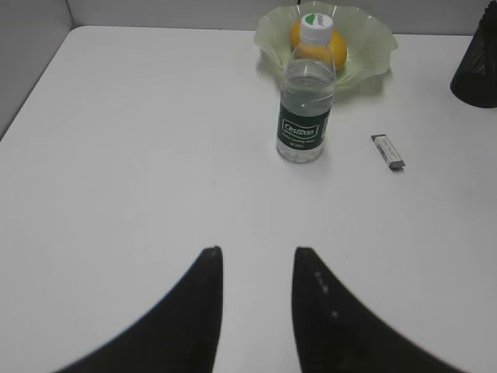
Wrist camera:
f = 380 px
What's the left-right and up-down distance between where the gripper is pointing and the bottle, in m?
0.058 m to the right; 0.027 m up
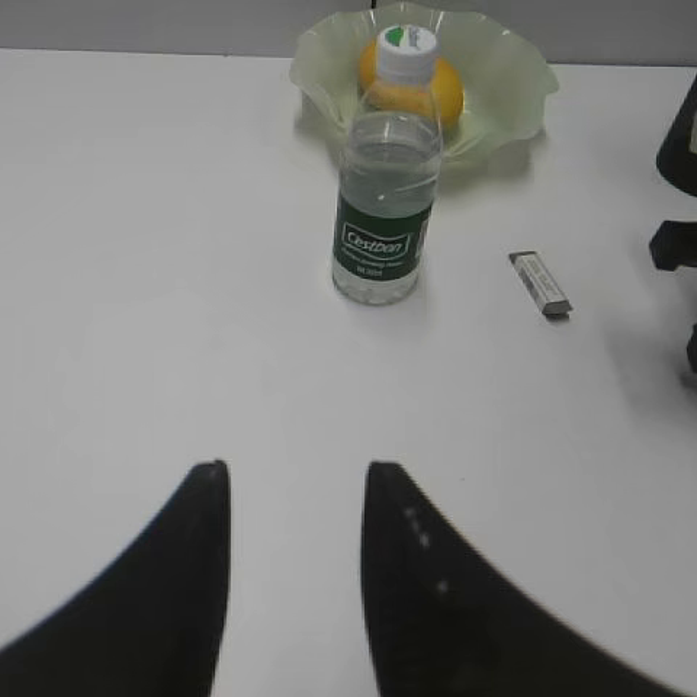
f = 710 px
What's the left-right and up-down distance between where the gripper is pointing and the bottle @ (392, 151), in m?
0.058 m to the right; 0.023 m up
